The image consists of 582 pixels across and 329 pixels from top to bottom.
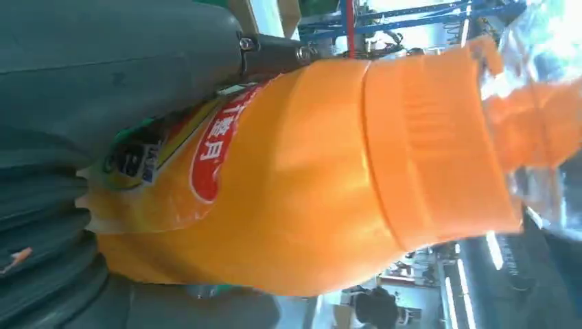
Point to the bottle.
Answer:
[309, 172]

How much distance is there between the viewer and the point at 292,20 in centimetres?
87.1
